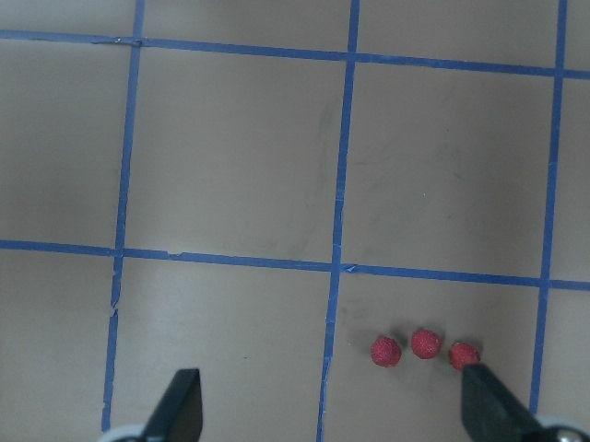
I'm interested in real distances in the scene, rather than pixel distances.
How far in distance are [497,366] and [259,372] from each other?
26.8 centimetres

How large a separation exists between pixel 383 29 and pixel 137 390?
1.619ft

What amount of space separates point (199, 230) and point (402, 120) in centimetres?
26.0

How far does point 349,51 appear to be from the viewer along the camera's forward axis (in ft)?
1.58

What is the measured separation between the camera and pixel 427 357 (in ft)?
1.50

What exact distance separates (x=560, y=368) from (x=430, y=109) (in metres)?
0.33

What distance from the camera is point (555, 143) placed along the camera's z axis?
482mm

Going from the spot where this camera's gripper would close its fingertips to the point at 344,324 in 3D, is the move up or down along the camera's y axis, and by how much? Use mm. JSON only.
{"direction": "down", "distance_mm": 57}

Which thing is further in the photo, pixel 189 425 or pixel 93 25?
pixel 93 25

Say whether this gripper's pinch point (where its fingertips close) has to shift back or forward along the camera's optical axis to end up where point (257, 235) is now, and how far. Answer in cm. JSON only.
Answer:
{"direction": "forward", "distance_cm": 32.1}

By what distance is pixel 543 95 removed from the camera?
0.48 metres

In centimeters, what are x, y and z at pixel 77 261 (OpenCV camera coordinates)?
(-24.6, 4.3, 48.1)

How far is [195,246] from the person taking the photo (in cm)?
48.2

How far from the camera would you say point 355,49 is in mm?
482

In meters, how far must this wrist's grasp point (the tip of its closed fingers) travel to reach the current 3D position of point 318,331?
0.33

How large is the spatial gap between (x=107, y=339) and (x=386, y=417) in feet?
1.07

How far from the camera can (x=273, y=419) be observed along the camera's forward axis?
0.48 meters

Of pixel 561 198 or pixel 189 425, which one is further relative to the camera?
pixel 561 198

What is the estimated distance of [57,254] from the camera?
0.48 meters

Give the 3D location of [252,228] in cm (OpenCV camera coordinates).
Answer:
(-5.0, 0.7, 48.2)

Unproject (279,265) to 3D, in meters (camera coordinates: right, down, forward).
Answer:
(-0.019, 0.049, 0.482)

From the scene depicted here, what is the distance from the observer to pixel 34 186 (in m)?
0.48

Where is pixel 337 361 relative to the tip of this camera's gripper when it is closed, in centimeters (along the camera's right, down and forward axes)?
(3.5, 9.9, 32.1)

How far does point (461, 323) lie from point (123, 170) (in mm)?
418

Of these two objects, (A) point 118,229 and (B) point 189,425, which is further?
(A) point 118,229
